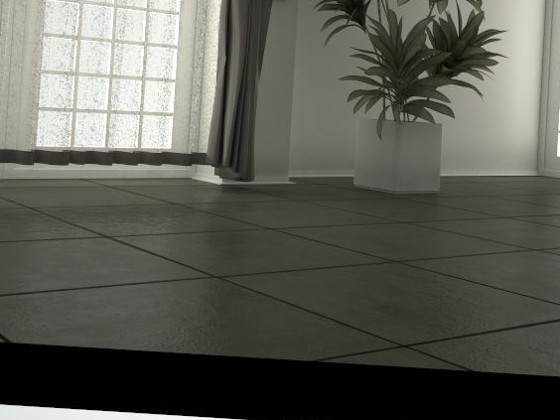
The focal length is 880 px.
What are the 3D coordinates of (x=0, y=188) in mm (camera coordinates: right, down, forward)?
(-1132, -88, 3563)

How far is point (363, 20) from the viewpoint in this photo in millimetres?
4426

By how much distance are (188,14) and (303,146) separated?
1241 millimetres

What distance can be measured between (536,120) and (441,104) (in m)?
2.12

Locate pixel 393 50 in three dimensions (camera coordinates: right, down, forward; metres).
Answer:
(0.56, -0.78, 4.26)

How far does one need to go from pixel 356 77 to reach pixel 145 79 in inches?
42.9

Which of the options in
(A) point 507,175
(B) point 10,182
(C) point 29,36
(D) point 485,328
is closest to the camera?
(D) point 485,328

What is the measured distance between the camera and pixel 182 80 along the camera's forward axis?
13.1 ft

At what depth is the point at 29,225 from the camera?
8.77ft

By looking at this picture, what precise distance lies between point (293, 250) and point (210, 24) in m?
1.88

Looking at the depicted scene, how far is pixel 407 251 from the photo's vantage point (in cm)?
264

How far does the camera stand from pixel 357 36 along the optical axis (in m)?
5.08

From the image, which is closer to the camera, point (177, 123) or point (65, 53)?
point (65, 53)

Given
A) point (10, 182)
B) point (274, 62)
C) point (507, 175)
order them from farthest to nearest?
point (507, 175) > point (274, 62) > point (10, 182)

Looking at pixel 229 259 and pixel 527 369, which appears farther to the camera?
pixel 229 259

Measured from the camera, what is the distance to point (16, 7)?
353cm

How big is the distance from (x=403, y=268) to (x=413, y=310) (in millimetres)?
473

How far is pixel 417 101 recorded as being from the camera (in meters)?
4.34

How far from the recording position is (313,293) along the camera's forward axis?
6.57 ft

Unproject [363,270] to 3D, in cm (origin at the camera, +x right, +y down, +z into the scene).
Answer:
(22, 15, 231)

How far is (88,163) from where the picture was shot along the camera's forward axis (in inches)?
150

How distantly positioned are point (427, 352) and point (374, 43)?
2726 mm

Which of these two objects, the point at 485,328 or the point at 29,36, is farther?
the point at 29,36
